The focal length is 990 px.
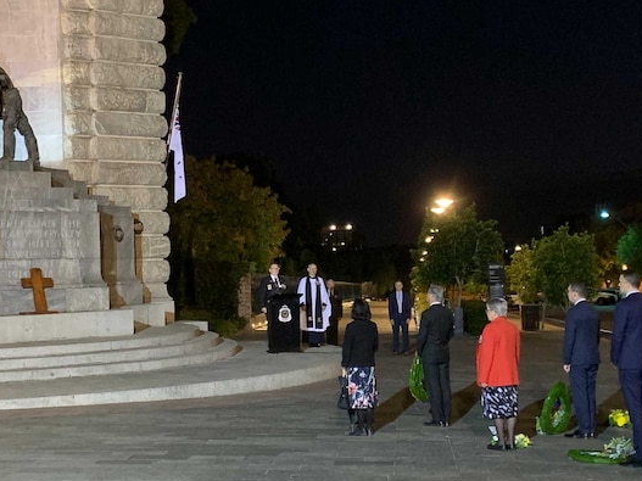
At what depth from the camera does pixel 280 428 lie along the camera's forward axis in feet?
36.1

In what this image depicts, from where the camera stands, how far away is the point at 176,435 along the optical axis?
34.4 ft

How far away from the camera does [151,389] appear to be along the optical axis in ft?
43.1

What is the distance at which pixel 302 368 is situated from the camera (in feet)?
50.1

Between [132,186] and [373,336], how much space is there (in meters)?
11.6

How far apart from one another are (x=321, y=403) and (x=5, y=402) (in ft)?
13.1

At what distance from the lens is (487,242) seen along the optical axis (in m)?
35.0

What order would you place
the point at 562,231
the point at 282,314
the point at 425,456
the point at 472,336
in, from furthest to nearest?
the point at 562,231 → the point at 472,336 → the point at 282,314 → the point at 425,456

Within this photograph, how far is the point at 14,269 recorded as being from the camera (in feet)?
51.8

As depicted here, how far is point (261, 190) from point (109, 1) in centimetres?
2186

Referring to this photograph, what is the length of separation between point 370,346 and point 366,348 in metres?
0.08

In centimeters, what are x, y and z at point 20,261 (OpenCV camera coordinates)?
(-487, 34, 1590)

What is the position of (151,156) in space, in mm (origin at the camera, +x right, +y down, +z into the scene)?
(-3689, -1830, 21481)

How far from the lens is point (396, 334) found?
21.9 meters

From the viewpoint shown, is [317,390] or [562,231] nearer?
[317,390]

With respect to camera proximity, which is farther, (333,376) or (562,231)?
(562,231)

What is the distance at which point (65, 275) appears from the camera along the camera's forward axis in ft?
53.8

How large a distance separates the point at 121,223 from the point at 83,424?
28.0 ft

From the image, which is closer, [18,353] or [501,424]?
[501,424]

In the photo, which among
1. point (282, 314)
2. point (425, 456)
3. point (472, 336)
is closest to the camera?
point (425, 456)

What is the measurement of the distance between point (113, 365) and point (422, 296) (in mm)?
23486

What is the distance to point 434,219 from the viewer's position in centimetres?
3783

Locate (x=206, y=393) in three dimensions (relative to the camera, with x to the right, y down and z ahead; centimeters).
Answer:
(-158, 211, 1366)
